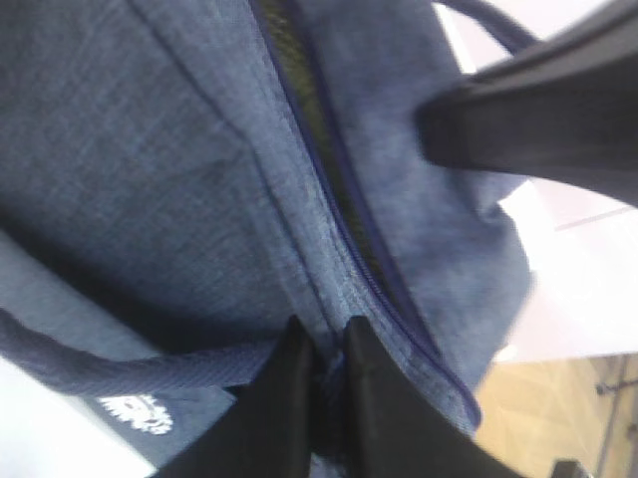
Can you tell how far pixel (236, 461) is from the camera? I need it in centimetres. Number only. -> 6.4
Give me the range from the camera to pixel (395, 452). I need it in centimetres. Number only. -> 6.6
For this image, determine the depth of pixel (286, 339). I need it in centimetres. Number only. -> 10.4
What's the camera depth reading for pixel (441, 433)? I need it in centimetres. Number only. -> 7.1
Pixel (376, 456) or pixel (304, 331), farther from camera? -> pixel (304, 331)
I'd like the distance from the camera to pixel (255, 388). I need it in centimetres. Number only. -> 8.5
In the actual world, pixel (286, 339) is how far from pixel (236, 461)? I need it in centimetres. Number only. -> 4.1
